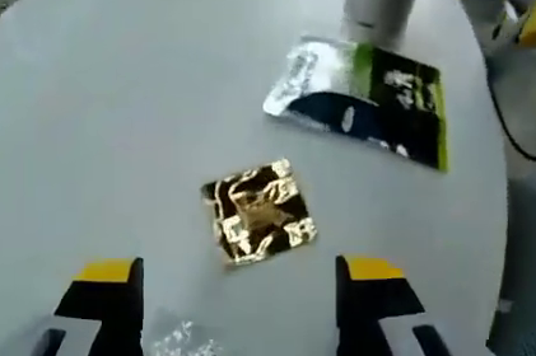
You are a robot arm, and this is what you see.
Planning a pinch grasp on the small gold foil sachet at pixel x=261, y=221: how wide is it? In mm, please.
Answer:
Probably around 61 mm.
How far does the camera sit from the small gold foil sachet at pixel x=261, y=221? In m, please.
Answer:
Roughly 0.167 m from the viewpoint.
